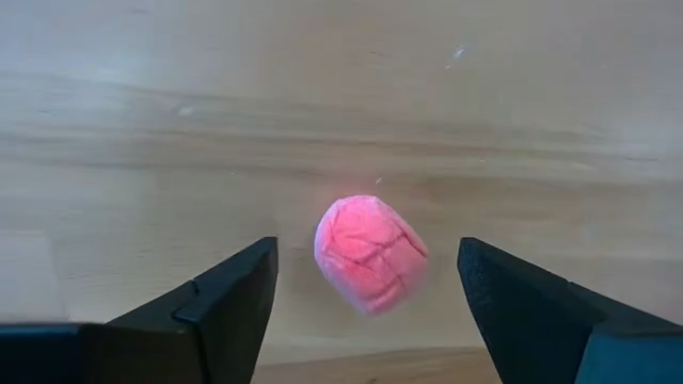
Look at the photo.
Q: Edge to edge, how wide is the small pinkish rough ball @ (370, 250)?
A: 30 millimetres.
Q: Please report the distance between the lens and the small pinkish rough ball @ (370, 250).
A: 86 millimetres.
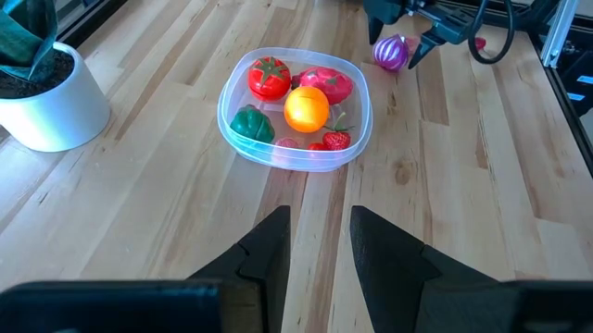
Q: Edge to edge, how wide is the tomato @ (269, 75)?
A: 51 millimetres.
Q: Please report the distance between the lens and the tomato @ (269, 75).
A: 352 millimetres.
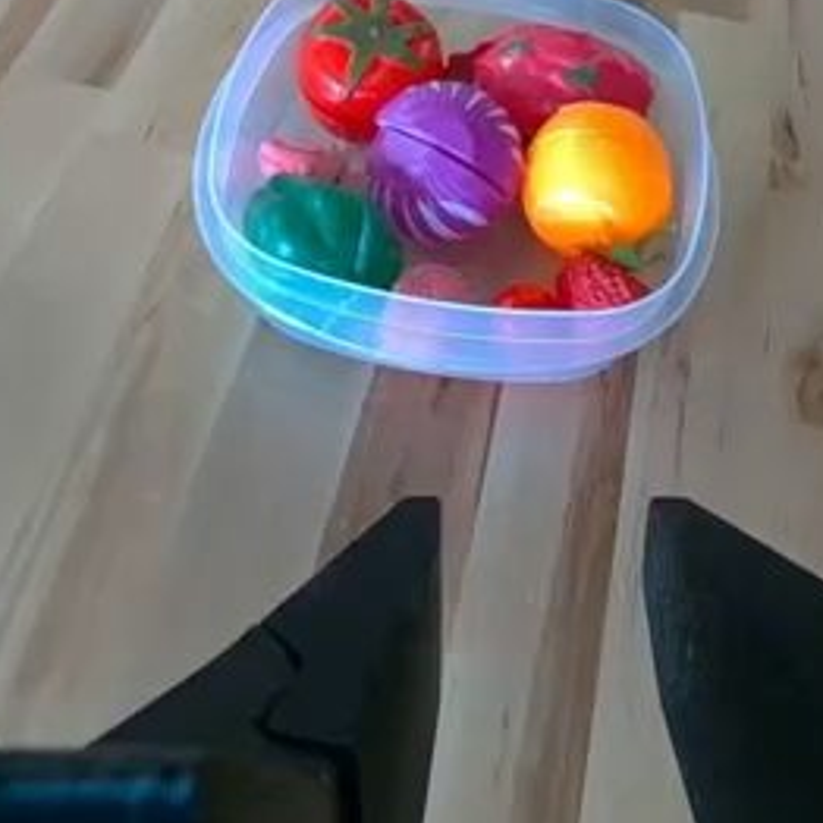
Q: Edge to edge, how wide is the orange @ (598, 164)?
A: 46 millimetres.
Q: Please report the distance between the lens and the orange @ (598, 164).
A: 327 millimetres.
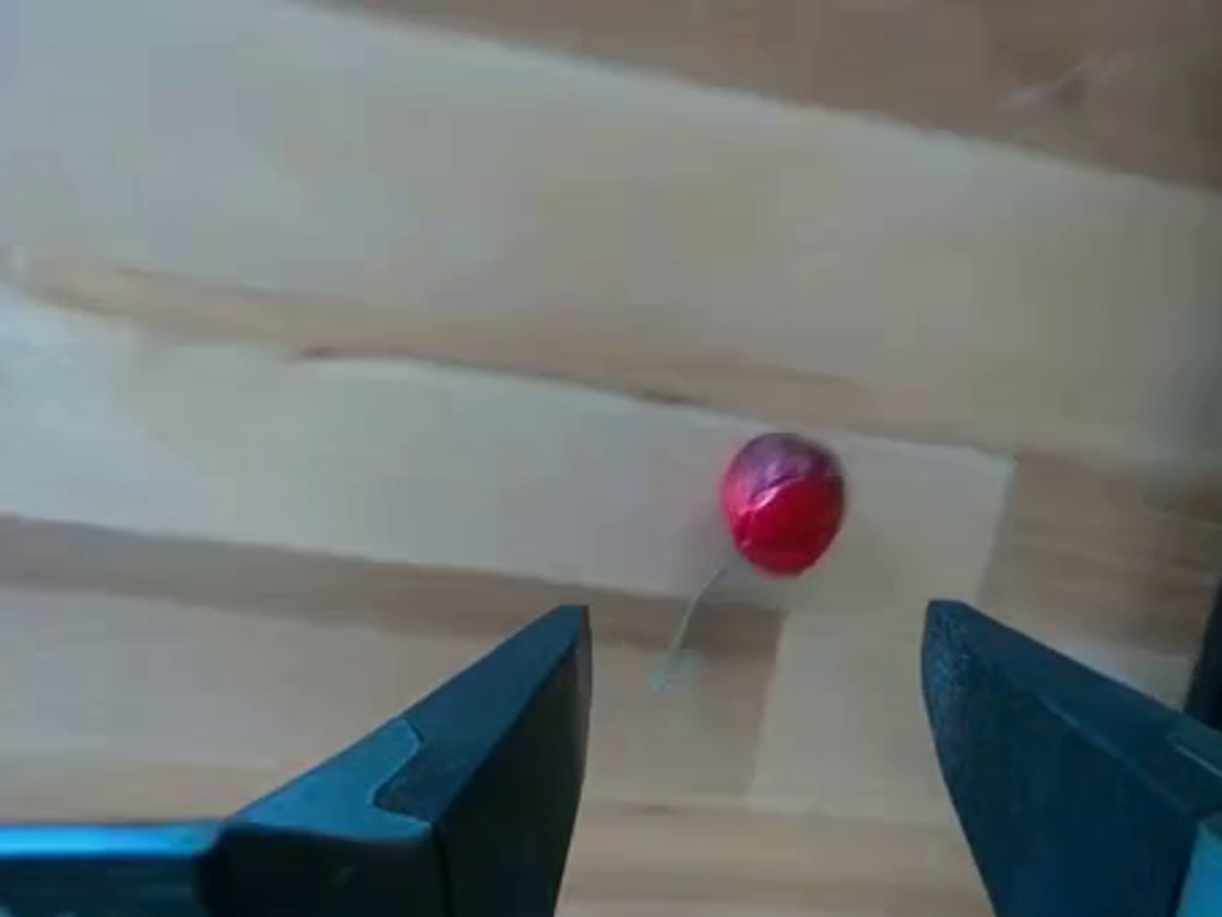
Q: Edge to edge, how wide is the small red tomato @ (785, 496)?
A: 22 millimetres.
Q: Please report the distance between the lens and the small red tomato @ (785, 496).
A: 155 millimetres.
